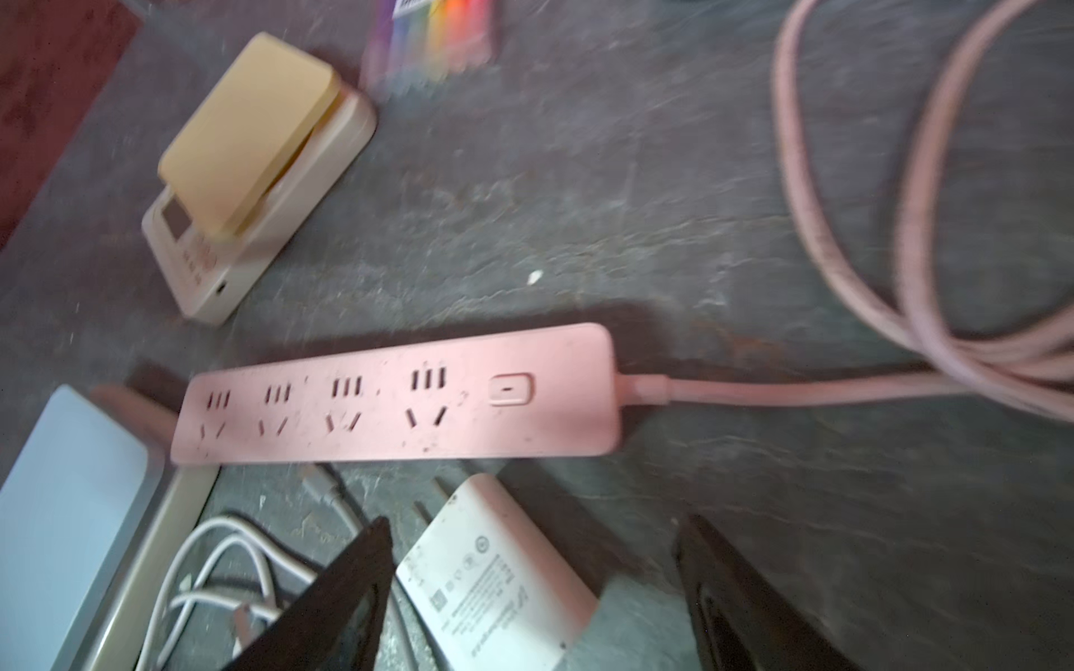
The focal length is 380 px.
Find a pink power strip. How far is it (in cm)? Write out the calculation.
Position in the image: (509, 395)
Edge pixels: (390, 348), (396, 459)
Size in pixels = √((396 - 390)² + (459 - 348)²) = 111 px
Actual size ≈ 4.4 cm
Depth = focal length · actual size / size in pixels = 380 · 4.4 / 111 = 15.1 cm
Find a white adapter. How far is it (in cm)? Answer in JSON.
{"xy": [505, 606], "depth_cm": 12.5}
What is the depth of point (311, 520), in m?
0.19
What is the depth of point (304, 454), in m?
0.17
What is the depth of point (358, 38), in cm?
30.4
